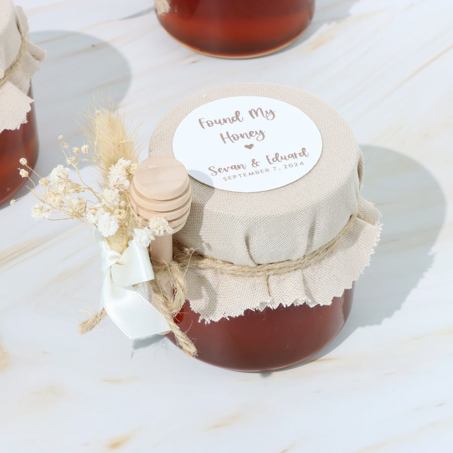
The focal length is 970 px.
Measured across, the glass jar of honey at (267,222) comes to 6.5 cm.
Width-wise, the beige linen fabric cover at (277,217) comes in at 7.6 cm.
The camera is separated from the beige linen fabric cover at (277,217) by 29.0 cm.
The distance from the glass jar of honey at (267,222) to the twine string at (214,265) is 2.6 cm.
